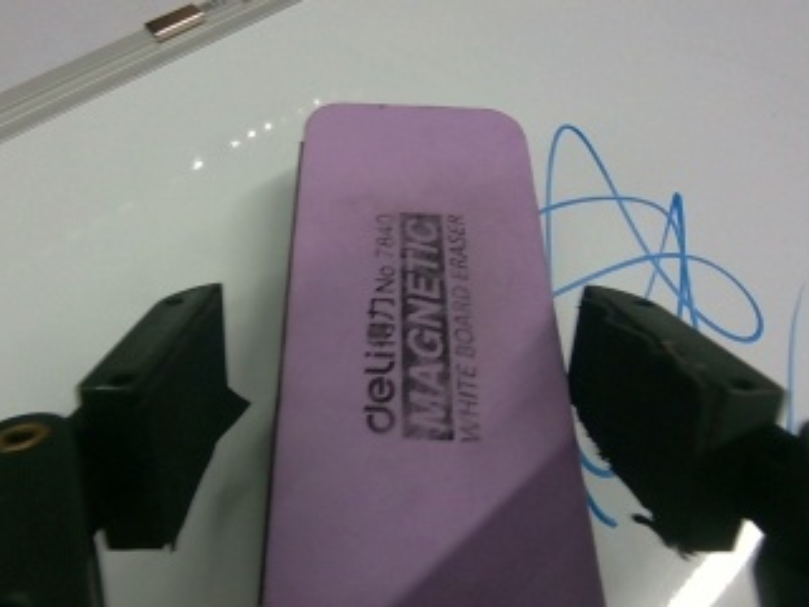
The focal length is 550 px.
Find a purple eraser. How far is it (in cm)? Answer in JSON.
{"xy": [428, 496], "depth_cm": 7.4}
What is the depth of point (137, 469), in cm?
6.7
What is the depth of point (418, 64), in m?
0.17
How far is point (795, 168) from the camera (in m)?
0.16
